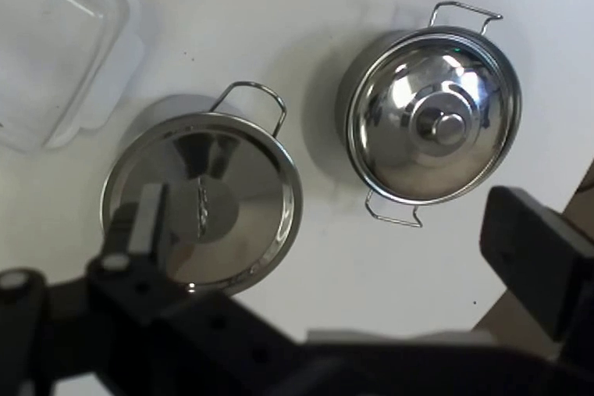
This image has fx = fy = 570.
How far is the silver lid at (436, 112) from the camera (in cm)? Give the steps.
Physical size ≈ 10.1 cm
Opposite edges: (363, 179), (502, 53)
Apparent size = sqrt((502 - 363)^2 + (179 - 53)^2) = 188 px
Depth = focal length * physical size / apparent size = 570 * 10.1 / 188 = 30.6 cm
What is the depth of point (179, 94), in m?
0.336
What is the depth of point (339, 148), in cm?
35.5
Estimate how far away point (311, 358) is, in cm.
8.4
